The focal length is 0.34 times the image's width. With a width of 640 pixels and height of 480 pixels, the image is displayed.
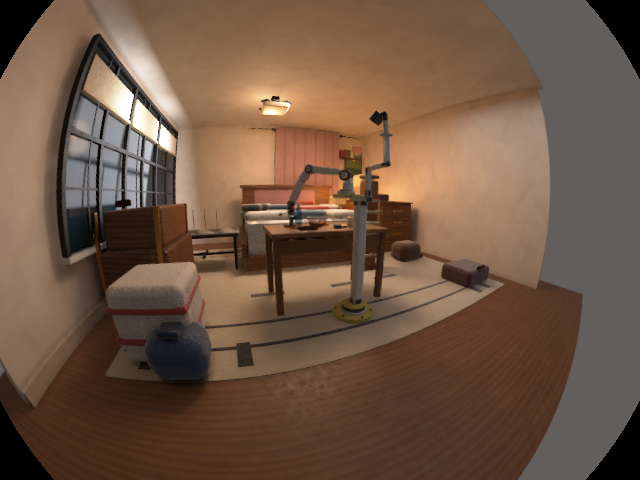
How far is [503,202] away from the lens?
2.332 meters

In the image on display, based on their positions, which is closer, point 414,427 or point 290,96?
point 414,427

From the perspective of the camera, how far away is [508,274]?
2.297 m

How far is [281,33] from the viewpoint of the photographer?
4.970ft

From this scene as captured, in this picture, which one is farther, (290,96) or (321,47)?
(290,96)

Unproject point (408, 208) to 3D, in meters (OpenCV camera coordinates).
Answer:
(1.741, -0.620, 3.973)

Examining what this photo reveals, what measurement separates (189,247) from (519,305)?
390.9cm

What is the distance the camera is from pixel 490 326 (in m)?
1.354

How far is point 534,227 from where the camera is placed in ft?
6.166

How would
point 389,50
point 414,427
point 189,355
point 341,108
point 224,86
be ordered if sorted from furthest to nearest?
point 341,108 > point 224,86 > point 389,50 > point 189,355 > point 414,427

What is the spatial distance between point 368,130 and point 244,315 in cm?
517.9

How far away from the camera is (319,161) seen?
5123mm

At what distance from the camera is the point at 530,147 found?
5.705 feet

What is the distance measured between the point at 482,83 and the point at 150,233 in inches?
172.72

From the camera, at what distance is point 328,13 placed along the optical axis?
122.1cm

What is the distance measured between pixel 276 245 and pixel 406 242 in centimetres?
240.7

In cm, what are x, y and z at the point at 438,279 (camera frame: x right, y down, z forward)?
(156.0, 52.0, 251.7)

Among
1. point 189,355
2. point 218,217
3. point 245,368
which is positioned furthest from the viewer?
point 218,217

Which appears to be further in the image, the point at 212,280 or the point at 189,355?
the point at 212,280

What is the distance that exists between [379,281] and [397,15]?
8.841 ft

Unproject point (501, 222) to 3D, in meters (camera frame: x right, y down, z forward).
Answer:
(2.690, -0.259, 2.398)

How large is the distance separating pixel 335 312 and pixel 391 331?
500 mm

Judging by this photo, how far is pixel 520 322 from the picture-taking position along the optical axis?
1.282 metres
